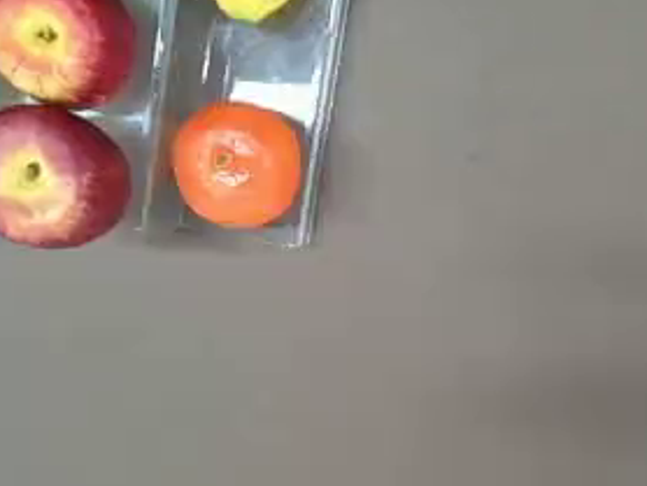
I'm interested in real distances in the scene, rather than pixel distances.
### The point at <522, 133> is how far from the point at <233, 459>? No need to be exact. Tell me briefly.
roughly 300 millimetres

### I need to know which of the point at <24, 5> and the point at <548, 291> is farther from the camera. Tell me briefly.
The point at <548, 291> lies farther out.

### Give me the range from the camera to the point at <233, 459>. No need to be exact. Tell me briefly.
Looks like 640 millimetres.

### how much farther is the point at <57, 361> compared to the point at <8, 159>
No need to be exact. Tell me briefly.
The point at <57, 361> is 167 millimetres farther back.

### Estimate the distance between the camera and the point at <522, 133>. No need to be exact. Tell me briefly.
Approximately 592 millimetres.

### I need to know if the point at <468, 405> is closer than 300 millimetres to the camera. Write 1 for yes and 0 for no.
0

